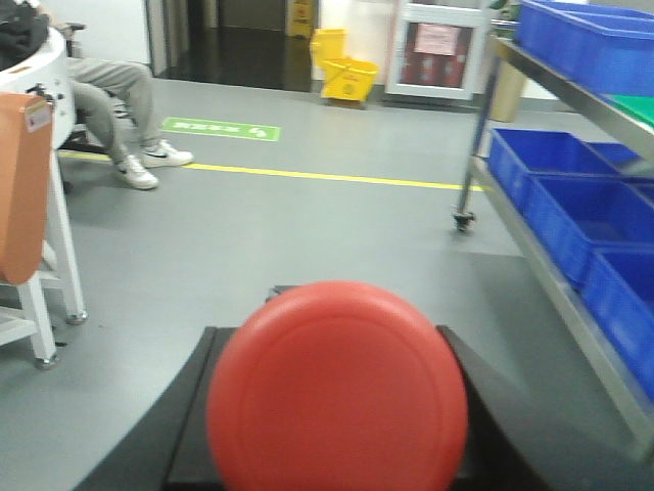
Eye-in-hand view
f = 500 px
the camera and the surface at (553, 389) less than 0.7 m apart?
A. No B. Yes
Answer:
A
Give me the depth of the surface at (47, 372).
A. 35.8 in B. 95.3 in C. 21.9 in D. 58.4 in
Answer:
D
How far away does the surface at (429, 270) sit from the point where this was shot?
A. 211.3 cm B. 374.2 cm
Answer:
A
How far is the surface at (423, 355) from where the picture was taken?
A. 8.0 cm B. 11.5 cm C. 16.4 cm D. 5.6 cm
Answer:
A
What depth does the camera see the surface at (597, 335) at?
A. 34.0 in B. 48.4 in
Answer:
B
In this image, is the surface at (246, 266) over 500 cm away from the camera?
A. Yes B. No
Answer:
B
